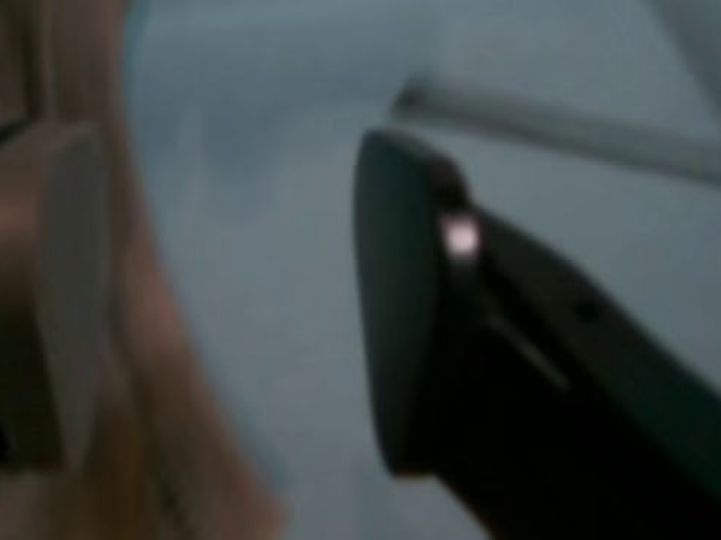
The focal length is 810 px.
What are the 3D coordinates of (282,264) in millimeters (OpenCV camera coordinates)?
(-20, -1, 197)

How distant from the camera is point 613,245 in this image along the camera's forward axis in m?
0.203

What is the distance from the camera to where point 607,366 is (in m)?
0.073

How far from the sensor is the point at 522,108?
19.9cm

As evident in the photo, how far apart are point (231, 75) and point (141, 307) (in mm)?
60

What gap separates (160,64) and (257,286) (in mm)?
60

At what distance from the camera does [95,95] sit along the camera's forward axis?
182 mm

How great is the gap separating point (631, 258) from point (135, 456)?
12.6 centimetres

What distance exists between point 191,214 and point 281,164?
25 mm

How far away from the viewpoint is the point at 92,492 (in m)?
0.190

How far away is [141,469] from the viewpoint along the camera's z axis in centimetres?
19.0

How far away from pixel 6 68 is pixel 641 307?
161 millimetres

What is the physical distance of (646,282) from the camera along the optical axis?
0.204 m

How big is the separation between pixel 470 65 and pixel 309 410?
0.091 metres

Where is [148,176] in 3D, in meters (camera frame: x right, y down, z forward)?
(-0.052, -0.023, 0.192)

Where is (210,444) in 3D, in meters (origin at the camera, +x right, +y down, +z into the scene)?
(-0.037, 0.042, 0.194)

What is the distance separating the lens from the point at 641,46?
20.1 centimetres

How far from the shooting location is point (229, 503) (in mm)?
196
